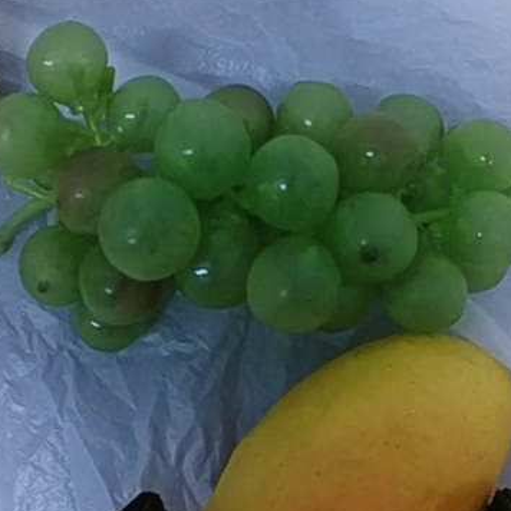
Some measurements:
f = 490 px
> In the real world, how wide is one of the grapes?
about 1.7 centimetres
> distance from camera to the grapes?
about 8.9 centimetres
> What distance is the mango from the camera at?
about 8.3 centimetres
